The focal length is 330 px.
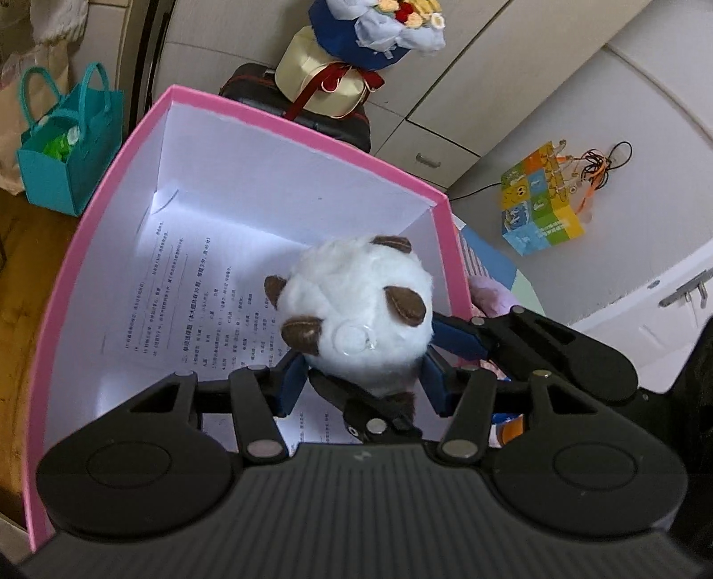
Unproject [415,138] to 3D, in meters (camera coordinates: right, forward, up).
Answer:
(0.173, 0.975, 0.427)

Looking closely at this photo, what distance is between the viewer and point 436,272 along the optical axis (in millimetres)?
225

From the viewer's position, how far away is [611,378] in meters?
0.120

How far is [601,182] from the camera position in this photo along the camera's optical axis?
656 millimetres

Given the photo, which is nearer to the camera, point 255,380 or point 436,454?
point 436,454

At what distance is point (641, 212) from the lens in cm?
56.3

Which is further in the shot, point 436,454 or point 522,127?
point 522,127

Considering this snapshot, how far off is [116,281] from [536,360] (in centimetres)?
23.3

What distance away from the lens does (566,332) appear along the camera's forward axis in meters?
0.152

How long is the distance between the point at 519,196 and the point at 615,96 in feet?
1.523

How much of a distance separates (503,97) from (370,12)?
0.628 metres

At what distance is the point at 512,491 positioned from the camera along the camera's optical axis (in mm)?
46

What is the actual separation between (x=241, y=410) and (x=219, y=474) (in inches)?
0.93

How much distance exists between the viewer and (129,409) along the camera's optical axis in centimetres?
6.5

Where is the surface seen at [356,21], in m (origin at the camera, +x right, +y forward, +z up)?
(-0.006, 0.406, 0.393)

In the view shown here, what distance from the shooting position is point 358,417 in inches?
4.83

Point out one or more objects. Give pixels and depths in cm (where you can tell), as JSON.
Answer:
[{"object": "printed sheet", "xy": [192, 290], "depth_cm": 21.3}, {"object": "white plush toy", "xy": [357, 303], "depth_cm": 12.8}, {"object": "teal bag", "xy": [67, 147]}, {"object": "coloured cube box", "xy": [542, 201], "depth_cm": 70.9}, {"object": "open pink box", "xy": [285, 127], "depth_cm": 18.2}]

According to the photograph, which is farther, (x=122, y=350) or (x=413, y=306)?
(x=122, y=350)
